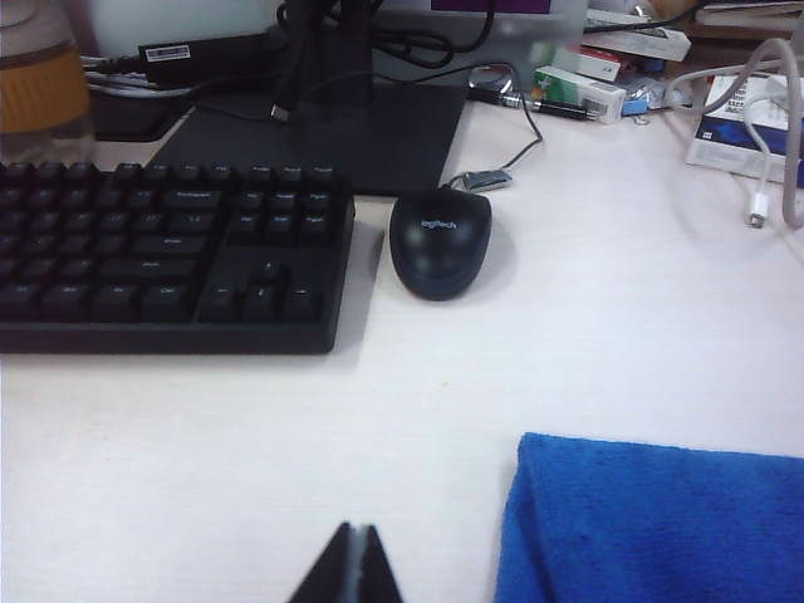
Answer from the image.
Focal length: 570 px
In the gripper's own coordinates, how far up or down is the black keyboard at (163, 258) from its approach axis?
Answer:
Down by 4.6cm.
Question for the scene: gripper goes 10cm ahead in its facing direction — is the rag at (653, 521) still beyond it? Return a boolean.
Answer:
False
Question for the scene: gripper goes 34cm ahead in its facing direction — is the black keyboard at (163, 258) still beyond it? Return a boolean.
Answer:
False
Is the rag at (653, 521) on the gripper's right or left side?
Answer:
Right.
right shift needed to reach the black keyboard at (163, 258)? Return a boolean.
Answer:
False
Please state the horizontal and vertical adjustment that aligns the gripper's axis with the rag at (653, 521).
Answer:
Right by 9.4cm, down by 8.8cm.
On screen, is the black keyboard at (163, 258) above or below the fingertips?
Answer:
Above.
